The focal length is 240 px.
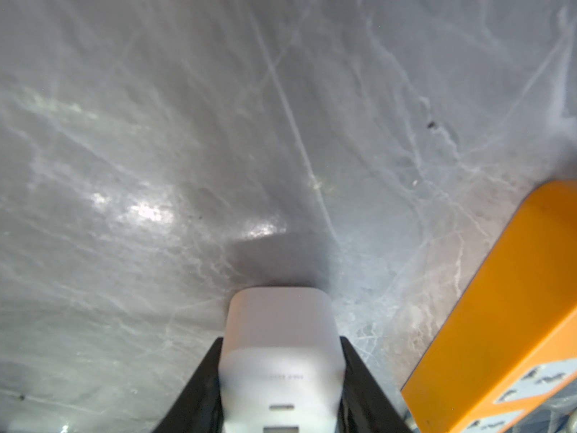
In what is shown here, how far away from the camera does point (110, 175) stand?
6.3 centimetres

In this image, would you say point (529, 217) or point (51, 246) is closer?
point (51, 246)

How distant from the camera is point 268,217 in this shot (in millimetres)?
78

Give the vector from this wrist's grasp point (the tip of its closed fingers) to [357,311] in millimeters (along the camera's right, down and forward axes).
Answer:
(34, -8, 19)

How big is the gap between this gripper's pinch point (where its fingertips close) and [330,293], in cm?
2.8

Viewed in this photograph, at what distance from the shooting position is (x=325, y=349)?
75 millimetres

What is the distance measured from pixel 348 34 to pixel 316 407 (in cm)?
10.2

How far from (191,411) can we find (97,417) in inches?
4.33

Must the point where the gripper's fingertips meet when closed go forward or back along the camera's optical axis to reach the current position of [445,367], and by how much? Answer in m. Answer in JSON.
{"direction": "forward", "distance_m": 0.040}

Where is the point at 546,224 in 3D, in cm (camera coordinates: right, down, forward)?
(9.2, 0.3, 8.9)

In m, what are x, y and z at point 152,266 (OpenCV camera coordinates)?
(-0.046, 0.016, 0.080)

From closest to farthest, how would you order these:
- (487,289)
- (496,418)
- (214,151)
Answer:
1. (214,151)
2. (487,289)
3. (496,418)

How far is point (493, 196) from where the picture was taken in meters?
0.09

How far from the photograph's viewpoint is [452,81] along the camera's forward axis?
6.6 cm

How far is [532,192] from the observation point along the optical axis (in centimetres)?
9.3

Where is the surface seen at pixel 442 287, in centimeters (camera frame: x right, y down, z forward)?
(7.3, 3.1, 11.7)

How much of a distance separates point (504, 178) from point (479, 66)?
0.138ft

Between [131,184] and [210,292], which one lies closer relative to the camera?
[131,184]

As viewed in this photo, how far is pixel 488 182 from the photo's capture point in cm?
8.7

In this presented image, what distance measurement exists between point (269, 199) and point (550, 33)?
3.34 inches

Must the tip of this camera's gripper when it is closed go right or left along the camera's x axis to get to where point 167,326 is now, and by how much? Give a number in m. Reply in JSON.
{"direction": "left", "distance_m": 0.046}

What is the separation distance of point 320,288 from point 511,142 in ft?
0.26

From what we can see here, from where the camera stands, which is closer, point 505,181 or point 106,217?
point 106,217

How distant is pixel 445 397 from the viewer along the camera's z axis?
0.14 meters

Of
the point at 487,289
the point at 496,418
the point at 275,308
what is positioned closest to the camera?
the point at 275,308

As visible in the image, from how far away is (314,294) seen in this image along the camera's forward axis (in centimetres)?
9.3

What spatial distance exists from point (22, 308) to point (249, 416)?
0.274 ft
